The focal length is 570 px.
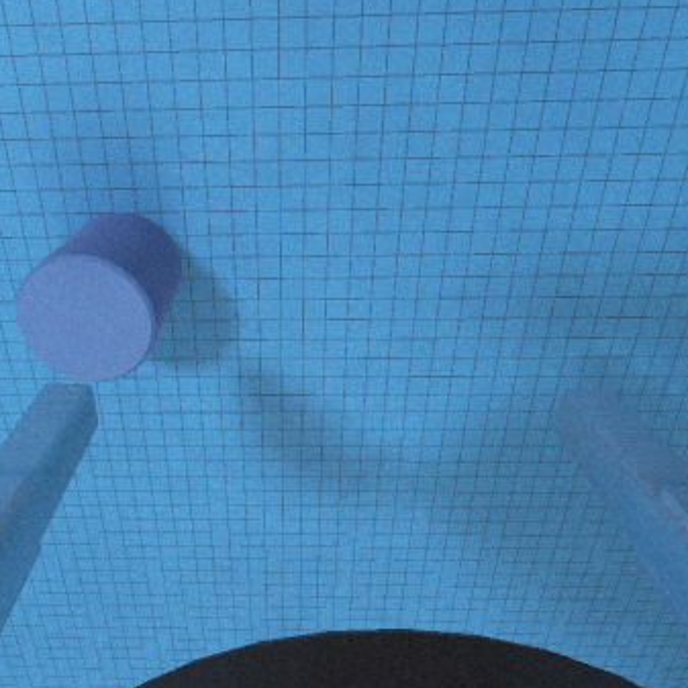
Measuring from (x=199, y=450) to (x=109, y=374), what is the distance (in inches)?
3.40

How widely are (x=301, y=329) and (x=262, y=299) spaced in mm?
20

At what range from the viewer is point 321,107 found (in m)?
0.19

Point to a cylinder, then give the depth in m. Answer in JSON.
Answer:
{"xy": [101, 299], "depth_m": 0.154}

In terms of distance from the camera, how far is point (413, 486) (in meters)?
0.26

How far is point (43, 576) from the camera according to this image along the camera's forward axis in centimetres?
26.9

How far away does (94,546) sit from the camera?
263 millimetres

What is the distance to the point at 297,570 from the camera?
0.28 metres

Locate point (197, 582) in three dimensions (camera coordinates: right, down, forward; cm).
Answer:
(-7.6, 12.1, 28.0)

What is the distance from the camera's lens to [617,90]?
0.641 ft

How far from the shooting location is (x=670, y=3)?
0.19 m

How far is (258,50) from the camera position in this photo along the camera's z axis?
17.6cm

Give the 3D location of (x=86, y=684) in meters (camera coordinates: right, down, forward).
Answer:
(-0.150, 0.197, 0.309)
